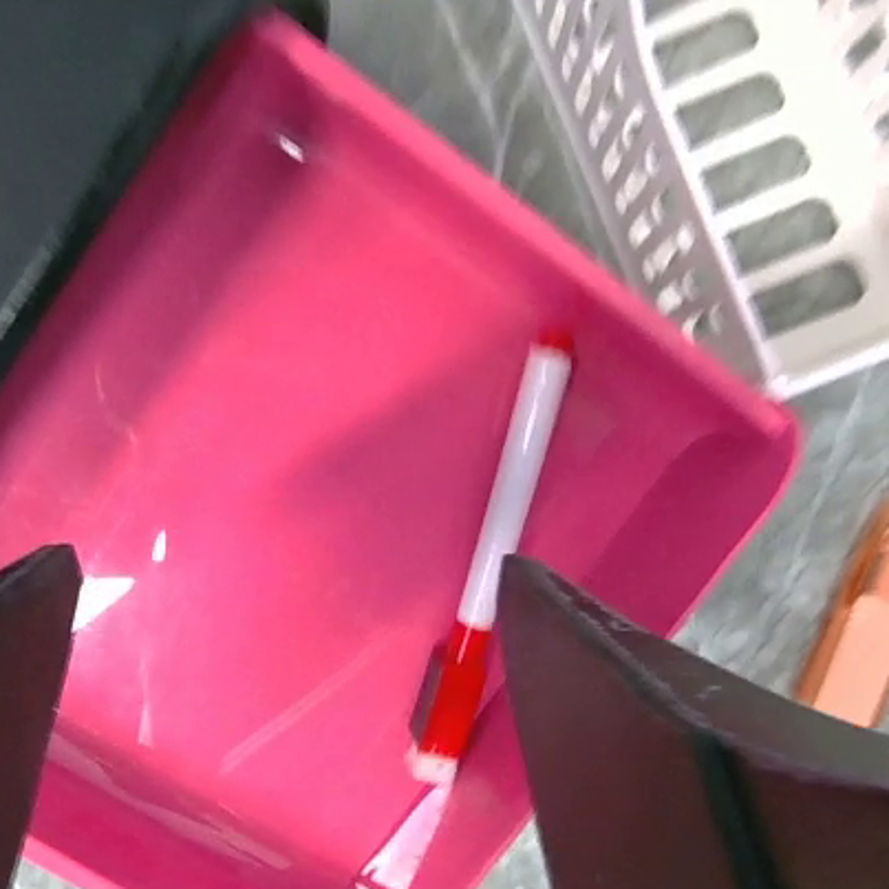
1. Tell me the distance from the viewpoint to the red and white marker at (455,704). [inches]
Approximately 8.1 inches.
